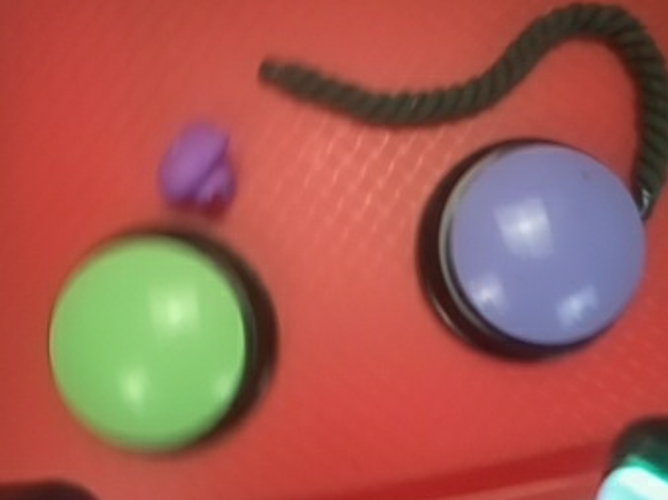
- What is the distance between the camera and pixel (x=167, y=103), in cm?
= 28
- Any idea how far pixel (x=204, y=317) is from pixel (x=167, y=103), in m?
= 0.10
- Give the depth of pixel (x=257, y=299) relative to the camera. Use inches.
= 10
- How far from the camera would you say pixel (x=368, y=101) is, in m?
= 0.26
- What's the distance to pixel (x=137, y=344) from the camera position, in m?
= 0.23
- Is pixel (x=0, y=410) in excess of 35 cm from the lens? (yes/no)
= No
